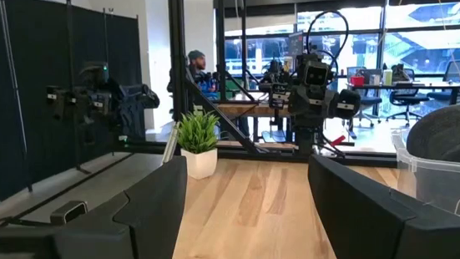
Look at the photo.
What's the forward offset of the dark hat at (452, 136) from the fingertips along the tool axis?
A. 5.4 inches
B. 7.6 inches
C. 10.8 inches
C
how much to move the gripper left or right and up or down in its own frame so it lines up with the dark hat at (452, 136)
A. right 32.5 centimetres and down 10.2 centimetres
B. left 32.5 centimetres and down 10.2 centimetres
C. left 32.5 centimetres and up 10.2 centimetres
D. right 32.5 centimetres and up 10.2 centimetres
A
